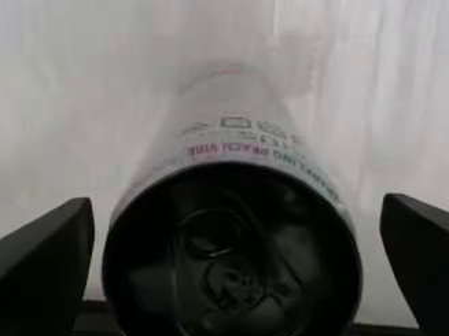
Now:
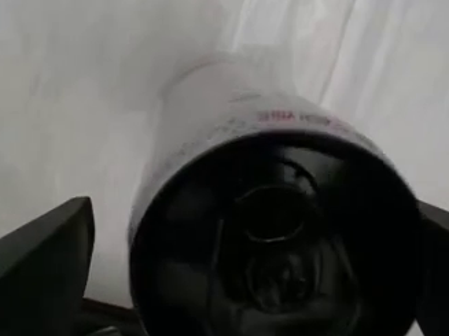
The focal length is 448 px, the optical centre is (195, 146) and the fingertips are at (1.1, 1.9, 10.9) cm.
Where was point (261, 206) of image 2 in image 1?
[202, 227]
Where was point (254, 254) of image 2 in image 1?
[204, 265]
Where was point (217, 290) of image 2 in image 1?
[186, 296]
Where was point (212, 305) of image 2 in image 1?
[183, 310]
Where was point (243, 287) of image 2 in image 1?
[200, 292]
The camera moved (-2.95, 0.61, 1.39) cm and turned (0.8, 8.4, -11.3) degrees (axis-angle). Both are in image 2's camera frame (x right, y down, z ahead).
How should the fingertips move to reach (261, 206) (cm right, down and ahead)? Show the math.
In image 1: (202, 227)
Lens distortion: small
Without the rotation = (202, 227) rotated by (-0.8, -8.4, 11.3) degrees = (119, 228)
Parallax in x = 119 − 261 = -142 px
Pixels from centre = 119 − 195 = -76 px
Depth = (focal length × move right − pixels from centre × move ahead) ÷ parallax = (448 × (-2.95) − (-76) × 1.39) ÷ (-142) = (-1321.6 − (-105.64)) ÷ (-142) = -1215.96 ÷ (-142) = 8.6 cm
Right of the camera = (x − centre x) × depth ÷ focal length = (261 − 195) × 8.6 ÷ 448 = 1.3 cm
Down from the camera = (y − centre y) × depth ÷ focal length = (206 − 146) × 8.6 ÷ 448 = 1.2 cm
Offset = (right, down, depth) − fingertips = (1.3, 1.2, 8.6) − (1.1, 1.9, 10.9) = (0.2, -0.7, -2.3) cm
Between the fingers? maybe
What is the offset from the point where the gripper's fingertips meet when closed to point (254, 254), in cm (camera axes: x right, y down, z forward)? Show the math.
In image 1: (204, 265)
Lens distortion: small
Without the rotation = (204, 265) rotated by (-0.8, -8.4, 11.3) degrees = (114, 266)
Parallax in x = 114 − 254 = -140 px
Pixels from centre = 114 − 195 = -81 px
Depth = (focal length × move right − pixels from centre × move ahead) ÷ parallax = (448 × (-2.95) − (-81) × 1.39) ÷ (-140) = (-1321.6 − (-112.59)) ÷ (-140) = -1209.01 ÷ (-140) = 8.6 cm
Right of the camera = (x − centre x) × depth ÷ focal length = (254 − 195) × 8.6 ÷ 448 = 1.1 cm
Down from the camera = (y − centre y) × depth ÷ focal length = (254 − 146) × 8.6 ÷ 448 = 2.1 cm
Offset = (right, down, depth) − fingertips = (1.1, 2.1, 8.6) − (1.1, 1.9, 10.9) = (0.0, 0.2, -2.3) cm
Between the fingers? yes
